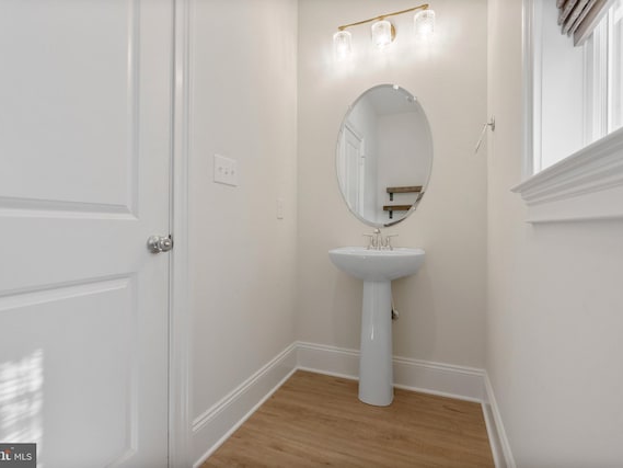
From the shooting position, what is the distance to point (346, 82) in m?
2.09

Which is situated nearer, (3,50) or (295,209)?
(3,50)

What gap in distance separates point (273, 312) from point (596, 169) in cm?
165

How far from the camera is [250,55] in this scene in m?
1.65

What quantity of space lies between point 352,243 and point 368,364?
0.72 m

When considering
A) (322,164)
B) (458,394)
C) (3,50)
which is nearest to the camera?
(3,50)

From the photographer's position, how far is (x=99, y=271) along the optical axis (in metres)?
0.92

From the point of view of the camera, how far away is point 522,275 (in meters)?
0.97

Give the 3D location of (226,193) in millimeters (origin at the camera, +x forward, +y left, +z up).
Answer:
(1452, 386, 184)

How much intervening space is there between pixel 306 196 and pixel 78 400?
1606mm

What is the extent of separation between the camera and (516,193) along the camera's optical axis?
106 cm

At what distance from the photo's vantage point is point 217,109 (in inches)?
54.7

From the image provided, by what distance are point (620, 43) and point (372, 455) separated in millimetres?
1536

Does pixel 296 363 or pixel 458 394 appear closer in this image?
pixel 458 394

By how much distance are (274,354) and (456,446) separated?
1008 millimetres

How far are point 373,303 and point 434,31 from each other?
63.3 inches

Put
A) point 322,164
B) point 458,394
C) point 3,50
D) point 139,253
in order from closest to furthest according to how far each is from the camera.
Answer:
1. point 3,50
2. point 139,253
3. point 458,394
4. point 322,164

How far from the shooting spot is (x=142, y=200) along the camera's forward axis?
3.46 ft

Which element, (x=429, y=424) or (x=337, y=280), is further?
(x=337, y=280)

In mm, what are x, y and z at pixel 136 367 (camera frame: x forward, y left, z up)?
(1036, 564, -429)

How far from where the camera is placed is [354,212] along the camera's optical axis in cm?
206

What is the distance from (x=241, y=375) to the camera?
5.14ft

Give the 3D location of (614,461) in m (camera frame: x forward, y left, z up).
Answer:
(0.46, -0.43, -0.32)
